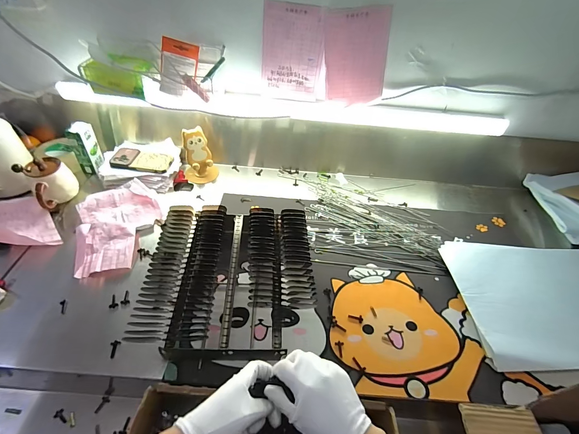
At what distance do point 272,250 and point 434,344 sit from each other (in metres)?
0.355

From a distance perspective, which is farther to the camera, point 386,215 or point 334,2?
point 386,215

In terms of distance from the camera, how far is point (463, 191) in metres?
0.868

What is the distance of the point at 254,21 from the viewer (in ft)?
2.141

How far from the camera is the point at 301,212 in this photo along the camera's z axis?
0.630 metres

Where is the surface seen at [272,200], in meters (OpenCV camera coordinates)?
(-0.048, -0.045, 0.797)

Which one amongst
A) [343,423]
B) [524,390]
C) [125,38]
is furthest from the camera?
[125,38]

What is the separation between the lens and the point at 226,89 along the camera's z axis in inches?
29.71

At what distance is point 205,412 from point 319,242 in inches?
17.48

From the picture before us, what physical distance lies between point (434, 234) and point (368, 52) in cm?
47.0

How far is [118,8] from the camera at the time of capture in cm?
65.4

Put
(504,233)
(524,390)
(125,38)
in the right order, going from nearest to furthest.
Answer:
(524,390) < (125,38) < (504,233)

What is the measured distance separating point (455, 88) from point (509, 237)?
16.44 inches

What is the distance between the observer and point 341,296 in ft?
1.988

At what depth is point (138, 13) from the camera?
2.162 feet

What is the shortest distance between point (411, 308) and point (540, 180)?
0.608 meters

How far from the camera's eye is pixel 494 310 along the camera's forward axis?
23.44 inches

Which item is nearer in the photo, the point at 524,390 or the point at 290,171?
the point at 524,390

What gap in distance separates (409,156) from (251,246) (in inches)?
27.22

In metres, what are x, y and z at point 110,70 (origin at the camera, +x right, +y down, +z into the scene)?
(-0.402, -0.329, 0.647)

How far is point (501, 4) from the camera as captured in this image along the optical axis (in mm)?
609

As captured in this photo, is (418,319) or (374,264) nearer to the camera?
(418,319)

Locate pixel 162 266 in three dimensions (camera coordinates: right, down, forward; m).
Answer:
(-0.233, 0.090, 0.526)
